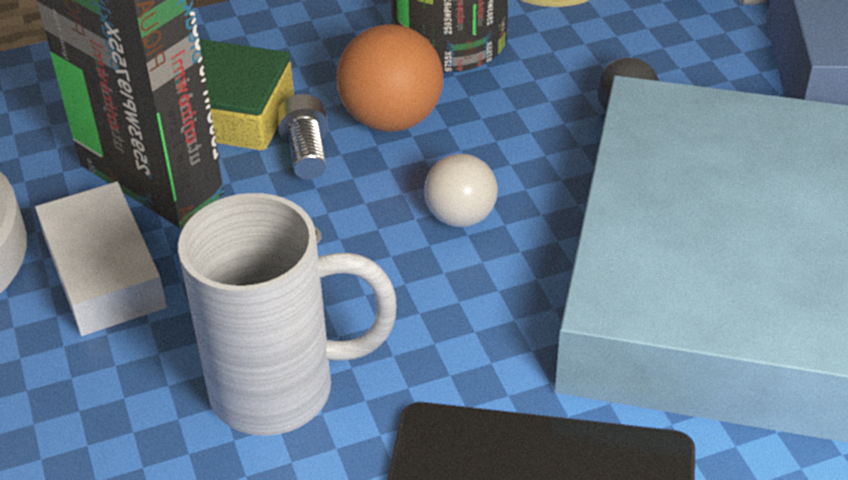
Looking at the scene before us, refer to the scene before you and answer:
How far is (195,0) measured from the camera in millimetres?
2144

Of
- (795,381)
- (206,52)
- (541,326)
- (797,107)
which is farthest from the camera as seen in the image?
(206,52)

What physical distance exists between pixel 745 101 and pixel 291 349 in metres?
0.320

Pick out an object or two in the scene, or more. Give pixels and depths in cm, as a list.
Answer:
- bolt (304,133): 82.8 cm
- ball (460,190): 77.3 cm

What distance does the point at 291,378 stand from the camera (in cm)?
67.3

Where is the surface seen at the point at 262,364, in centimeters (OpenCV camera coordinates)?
(-7.8, 6.0, 65.9)

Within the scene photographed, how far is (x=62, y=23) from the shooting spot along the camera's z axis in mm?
753

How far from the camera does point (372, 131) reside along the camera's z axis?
2.840ft

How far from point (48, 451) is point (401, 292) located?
209 millimetres

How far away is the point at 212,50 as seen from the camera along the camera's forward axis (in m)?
0.870

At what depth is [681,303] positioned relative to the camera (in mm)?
689

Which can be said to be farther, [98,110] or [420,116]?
[420,116]

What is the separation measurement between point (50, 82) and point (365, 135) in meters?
0.220

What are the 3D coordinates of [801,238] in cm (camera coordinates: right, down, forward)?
(20.0, -0.1, 72.0)

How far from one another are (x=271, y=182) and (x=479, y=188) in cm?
13.8

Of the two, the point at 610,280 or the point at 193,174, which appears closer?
the point at 610,280

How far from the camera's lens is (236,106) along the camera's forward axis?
0.831 metres

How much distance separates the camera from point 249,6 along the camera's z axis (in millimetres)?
963
